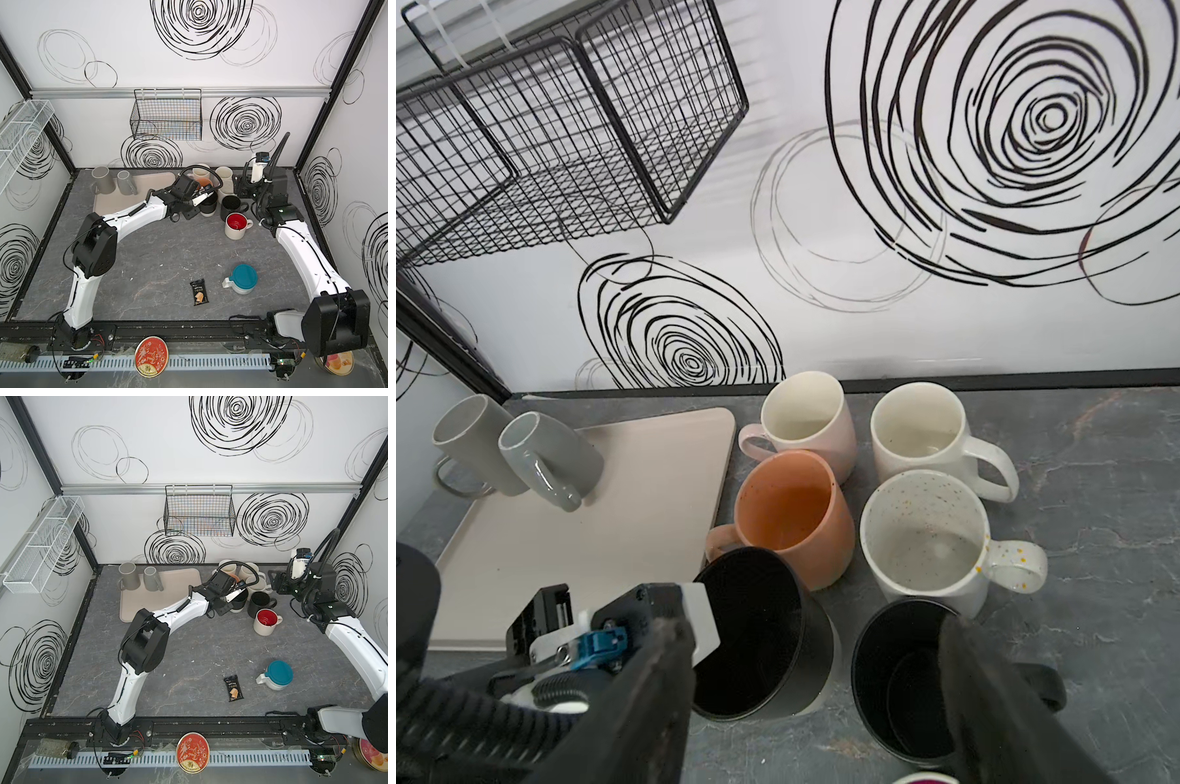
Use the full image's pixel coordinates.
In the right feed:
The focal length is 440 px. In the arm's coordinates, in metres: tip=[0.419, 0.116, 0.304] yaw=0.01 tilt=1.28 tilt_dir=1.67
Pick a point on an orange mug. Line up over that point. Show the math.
Orange mug: at (792, 520)
Spot straight below the gripper: (924, 772)
Gap right in the picture ~ -0.100 m
Gap up in the picture ~ 0.189 m
Picture right, in the arm's axes = (cos(yaw), sin(yaw)) = (cos(0.01), sin(0.01)) = (1.000, 0.010)
Picture up, in the arm's axes = (-sin(yaw), cos(yaw)) = (-0.010, 1.000)
Move = gap right * picture right + gap up * picture up = -0.100 * (1.000, 0.010) + 0.189 * (-0.010, 1.000) = (-0.102, 0.188) m
Goal = tip + move = (0.419, 0.116) + (-0.102, 0.188) = (0.317, 0.304) m
Distance to move = sqrt((-0.102)**2 + 0.188**2) = 0.214 m
Already lined up (within 0.02 m)? 0.214 >= 0.02, so no
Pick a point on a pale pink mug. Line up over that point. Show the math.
Pale pink mug: at (806, 416)
Spot straight below the gripper: (924, 772)
Gap right in the picture ~ -0.073 m
Gap up in the picture ~ 0.271 m
Picture right, in the arm's axes = (cos(yaw), sin(yaw)) = (cos(0.01), sin(0.01)) = (1.000, 0.010)
Picture up, in the arm's axes = (-sin(yaw), cos(yaw)) = (-0.010, 1.000)
Move = gap right * picture right + gap up * picture up = -0.073 * (1.000, 0.010) + 0.271 * (-0.010, 1.000) = (-0.076, 0.270) m
Goal = tip + move = (0.419, 0.116) + (-0.076, 0.270) = (0.343, 0.386) m
Distance to move = sqrt((-0.076)**2 + 0.270**2) = 0.280 m
Already lined up (within 0.02 m)? 0.280 >= 0.02, so no
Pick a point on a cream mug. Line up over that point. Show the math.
Cream mug: at (916, 427)
Spot straight below the gripper: (924, 772)
Gap right in the picture ~ 0.032 m
Gap up in the picture ~ 0.239 m
Picture right, in the arm's axes = (cos(yaw), sin(yaw)) = (cos(0.01), sin(0.01)) = (1.000, 0.010)
Picture up, in the arm's axes = (-sin(yaw), cos(yaw)) = (-0.010, 1.000)
Move = gap right * picture right + gap up * picture up = 0.032 * (1.000, 0.010) + 0.239 * (-0.010, 1.000) = (0.030, 0.239) m
Goal = tip + move = (0.419, 0.116) + (0.030, 0.239) = (0.449, 0.355) m
Distance to move = sqrt(0.030**2 + 0.239**2) = 0.241 m
Already lined up (within 0.02 m)? 0.241 >= 0.02, so no
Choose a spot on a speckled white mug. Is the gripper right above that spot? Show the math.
Speckled white mug: at (923, 536)
Spot straight below the gripper: (924, 772)
Gap right in the picture ~ 0.021 m
Gap up in the picture ~ 0.159 m
Picture right, in the arm's axes = (cos(yaw), sin(yaw)) = (cos(0.01), sin(0.01)) = (1.000, 0.010)
Picture up, in the arm's axes = (-sin(yaw), cos(yaw)) = (-0.010, 1.000)
Move = gap right * picture right + gap up * picture up = 0.021 * (1.000, 0.010) + 0.159 * (-0.010, 1.000) = (0.019, 0.159) m
Goal = tip + move = (0.419, 0.116) + (0.019, 0.159) = (0.438, 0.275) m
Distance to move = sqrt(0.019**2 + 0.159**2) = 0.160 m
Lined up (within 0.02 m)? 0.160 >= 0.02, so no
